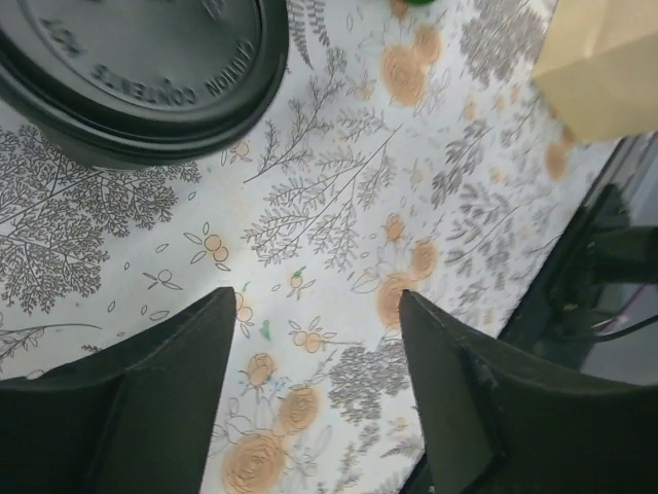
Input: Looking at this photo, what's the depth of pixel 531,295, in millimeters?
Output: Approximately 399mm.
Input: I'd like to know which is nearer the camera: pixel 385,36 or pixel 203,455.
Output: Pixel 203,455.
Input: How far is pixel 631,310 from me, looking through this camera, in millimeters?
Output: Approximately 516mm.
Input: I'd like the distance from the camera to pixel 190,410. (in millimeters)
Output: Approximately 101mm.
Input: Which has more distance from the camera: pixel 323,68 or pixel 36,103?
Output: Pixel 323,68.
